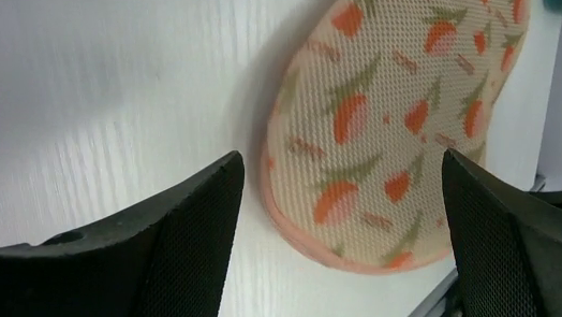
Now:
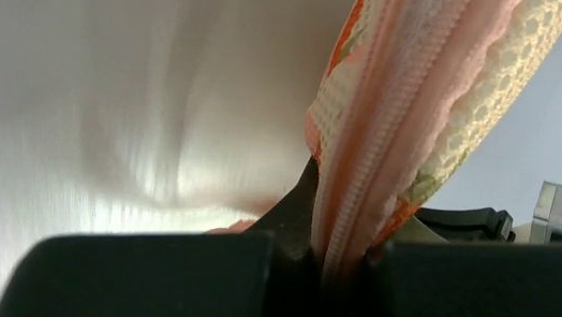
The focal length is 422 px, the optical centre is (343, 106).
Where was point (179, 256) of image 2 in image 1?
on the gripper
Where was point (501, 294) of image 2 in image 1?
on the gripper
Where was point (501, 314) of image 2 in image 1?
on the gripper
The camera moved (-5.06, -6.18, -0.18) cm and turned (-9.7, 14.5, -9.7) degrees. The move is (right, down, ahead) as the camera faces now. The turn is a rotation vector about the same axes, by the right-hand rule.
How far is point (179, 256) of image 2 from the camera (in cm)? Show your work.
In image 1: it moves with the camera, so can't triangulate
Depth: about 3.4 cm
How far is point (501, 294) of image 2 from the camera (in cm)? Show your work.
In image 1: it moves with the camera, so can't triangulate
Depth: about 3.1 cm
